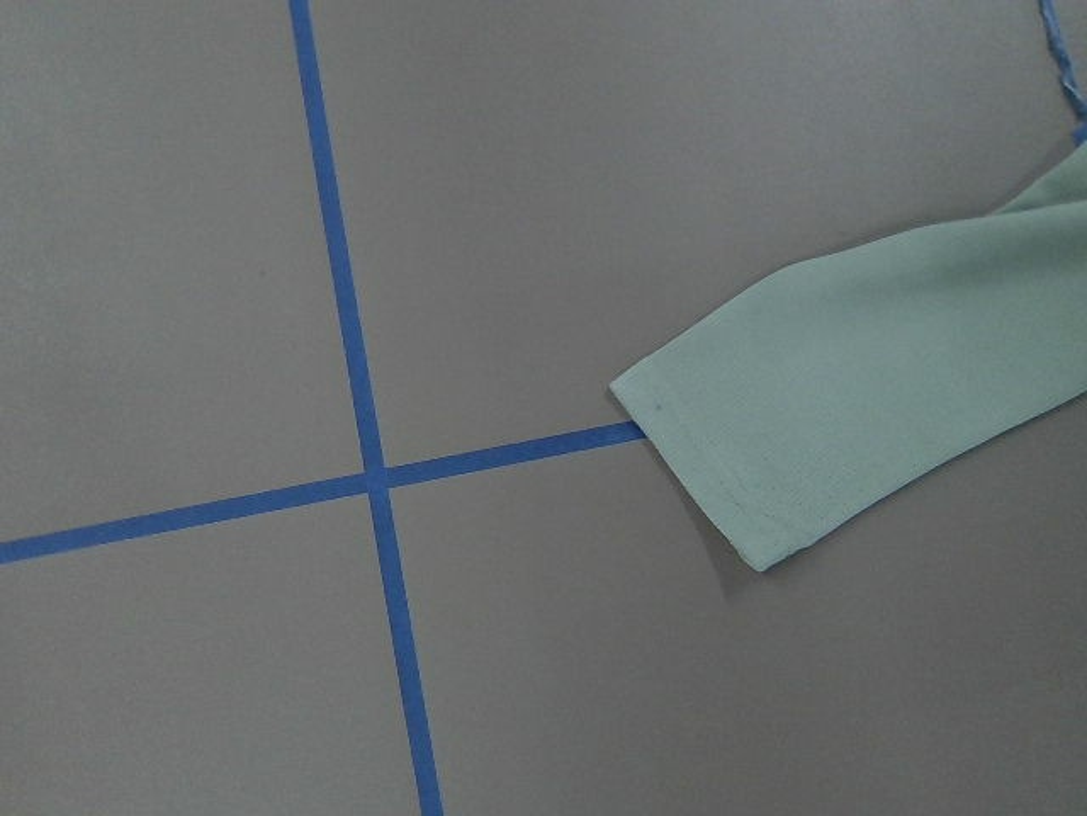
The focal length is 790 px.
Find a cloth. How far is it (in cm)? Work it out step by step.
Location: (870, 361)
Edge pixels: (840, 253), (954, 457)
Span in pixels = √((954 - 840)² + (457 - 253)²) = 234 px
True span ≈ 11.8 cm
Distance = focal length · true span / span in pixels = 790 · 11.8 / 234 = 39.8 cm
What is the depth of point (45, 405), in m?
0.387
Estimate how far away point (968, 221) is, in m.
0.406
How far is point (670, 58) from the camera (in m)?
0.422
